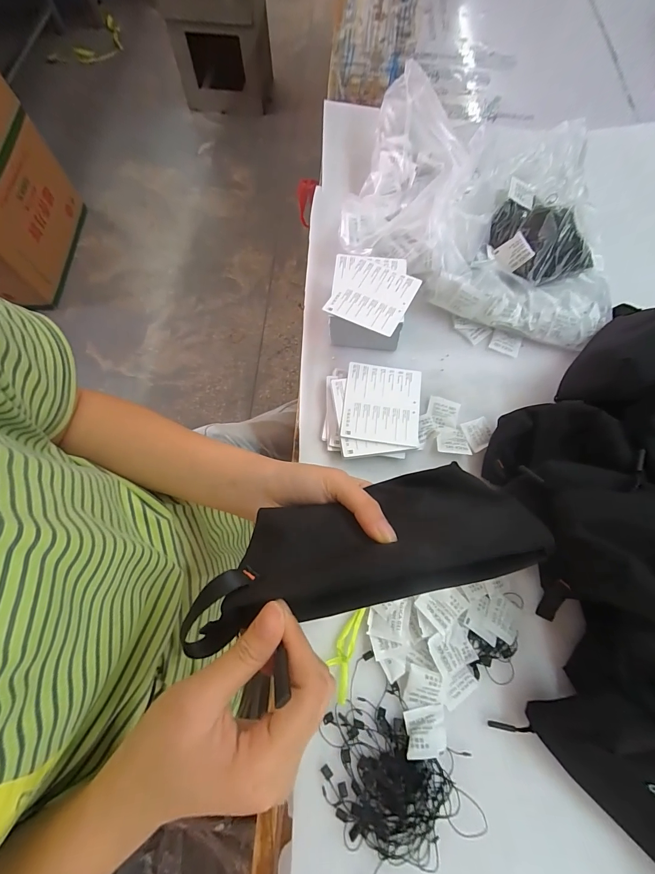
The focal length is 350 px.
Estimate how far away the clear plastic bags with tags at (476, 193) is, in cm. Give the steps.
Edges: (341, 211), (610, 311)
True size ≈ 41.5 cm
Size in the image = sqrt((610 - 341)^2 + (311 - 211)^2) = 287 px
Depth = focal length * true size / size in the image = 350 * 41.5 / 287 = 50.6 cm
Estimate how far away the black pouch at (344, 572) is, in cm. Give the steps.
Edges: (179, 636), (551, 532)
True size ≈ 24.5 cm
Size in the image = sqrt((551 - 179)^2 + (636 - 532)^2) = 386 px
Depth = focal length * true size / size in the image = 350 * 24.5 / 386 = 22.2 cm
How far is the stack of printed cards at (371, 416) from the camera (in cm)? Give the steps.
Edges: (325, 410), (419, 410)
True size ≈ 11.5 cm
Size in the image = 419 - 325 = 94 px
Depth = focal length * true size / size in the image = 350 * 11.5 / 94 = 42.8 cm
